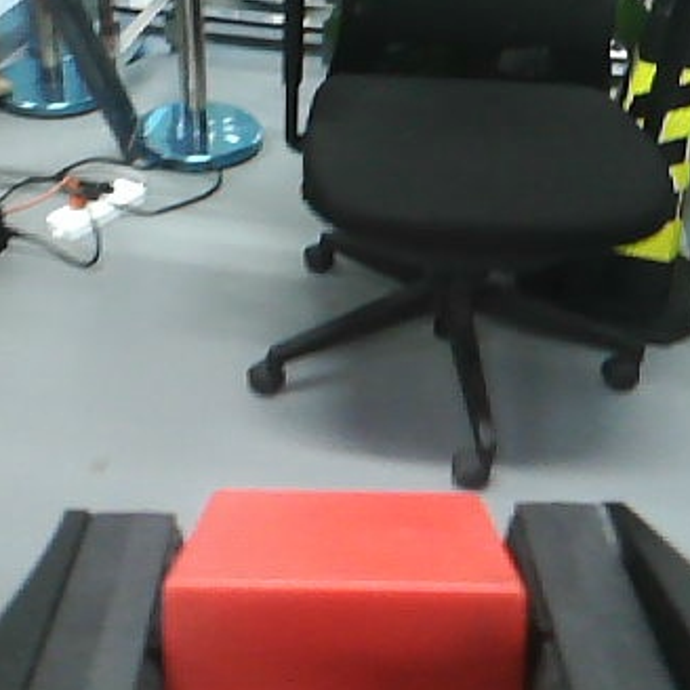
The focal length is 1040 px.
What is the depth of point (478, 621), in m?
0.09
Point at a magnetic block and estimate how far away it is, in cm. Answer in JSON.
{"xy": [343, 627], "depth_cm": 9.1}
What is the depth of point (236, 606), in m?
0.09
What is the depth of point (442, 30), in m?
1.64
